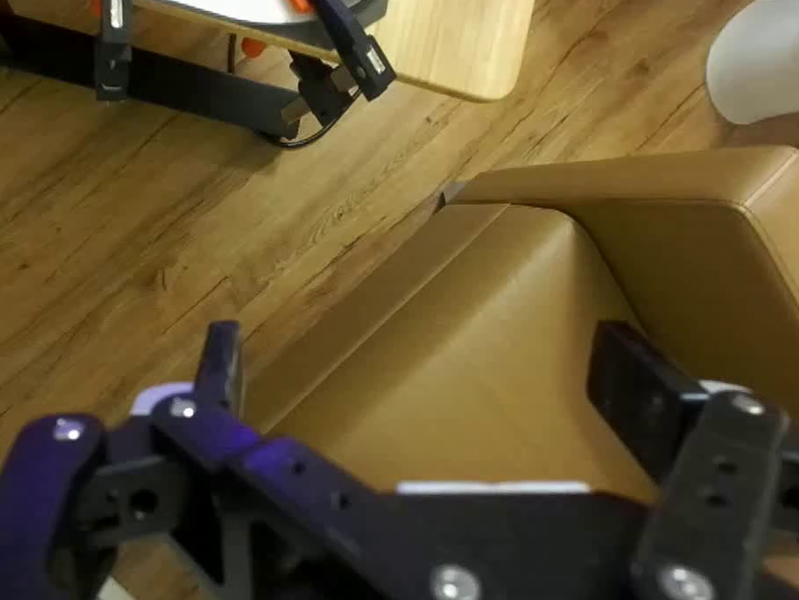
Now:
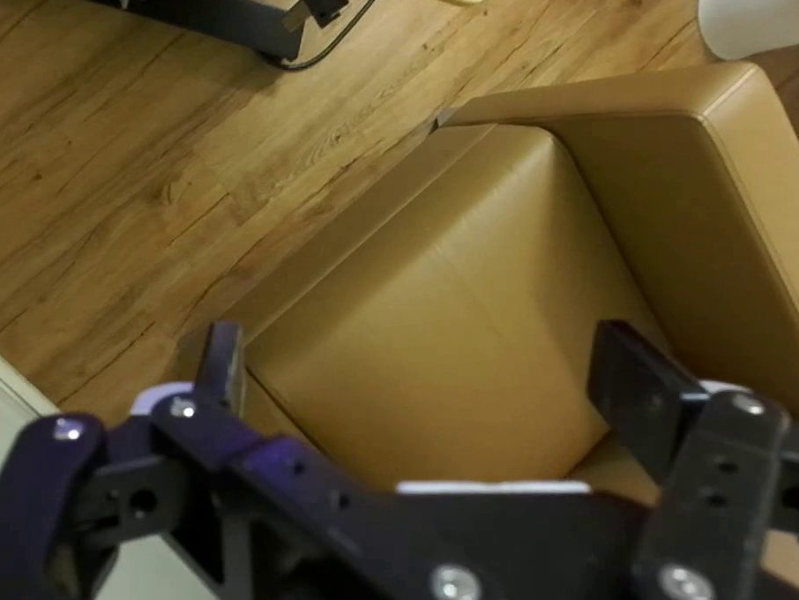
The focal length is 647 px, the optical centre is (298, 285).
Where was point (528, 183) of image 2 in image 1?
[548, 272]
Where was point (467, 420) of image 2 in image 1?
hidden
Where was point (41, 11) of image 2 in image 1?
[30, 96]
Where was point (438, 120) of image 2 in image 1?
[445, 195]
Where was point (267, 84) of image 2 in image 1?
[266, 162]
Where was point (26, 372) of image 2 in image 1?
hidden
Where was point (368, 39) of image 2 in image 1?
[368, 114]
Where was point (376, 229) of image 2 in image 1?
[384, 319]
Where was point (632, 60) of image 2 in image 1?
[642, 127]
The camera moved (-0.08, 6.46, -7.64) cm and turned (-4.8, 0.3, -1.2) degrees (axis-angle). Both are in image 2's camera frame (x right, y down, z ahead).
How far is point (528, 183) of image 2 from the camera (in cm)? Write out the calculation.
Same point in image 1: (548, 272)
Lens distortion: small
With the camera's turn undone = (548, 272) rotated by (4.8, -0.3, 1.2) degrees = (546, 223)
Disparity in y = 223 - 183 = 40 px
Pixels from centre = 223 - 285 = -62 px
Depth = (focal length * move down - pixels from centre * move ahead) / disparity = (647 * 6.46 - (-62) * (-7.64)) / 40 = (4179.62 - 473.68) / 40 = 3705.94 / 40 = 92.6 cm
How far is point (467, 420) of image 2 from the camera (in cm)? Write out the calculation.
Same point in image 1: hidden, so can't triangulate
Depth ≈ 96.6 cm
